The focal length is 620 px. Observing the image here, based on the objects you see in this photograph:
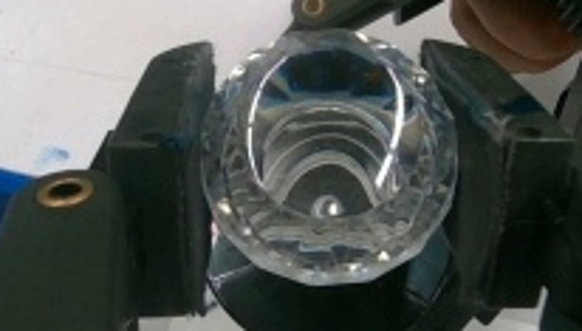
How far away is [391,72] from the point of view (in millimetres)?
97

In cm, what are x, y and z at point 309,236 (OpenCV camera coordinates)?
(0.3, 1.0, 9.3)

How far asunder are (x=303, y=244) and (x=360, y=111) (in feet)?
0.077

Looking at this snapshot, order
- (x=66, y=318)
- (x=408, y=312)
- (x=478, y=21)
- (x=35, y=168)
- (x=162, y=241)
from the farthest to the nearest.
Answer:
(x=35, y=168) > (x=478, y=21) > (x=408, y=312) > (x=162, y=241) > (x=66, y=318)

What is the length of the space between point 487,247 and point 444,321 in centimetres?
4.7

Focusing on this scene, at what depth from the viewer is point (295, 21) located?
144 millimetres

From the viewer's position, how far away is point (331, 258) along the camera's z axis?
0.091 metres

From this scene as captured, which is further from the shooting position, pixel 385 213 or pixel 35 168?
pixel 35 168

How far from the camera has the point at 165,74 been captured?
0.322ft

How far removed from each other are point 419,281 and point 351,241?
0.087ft

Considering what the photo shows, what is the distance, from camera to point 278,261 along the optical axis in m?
0.091

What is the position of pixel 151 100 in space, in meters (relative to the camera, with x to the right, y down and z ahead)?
(-0.021, -0.010, 0.090)

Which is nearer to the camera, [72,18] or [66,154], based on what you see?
[66,154]

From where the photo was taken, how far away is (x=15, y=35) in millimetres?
291

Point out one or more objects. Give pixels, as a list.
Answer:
- clear faceted glass knob (329, 154)

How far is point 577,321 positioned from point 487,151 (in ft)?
0.078

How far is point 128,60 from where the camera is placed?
28.3cm

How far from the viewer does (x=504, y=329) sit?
21.6 centimetres
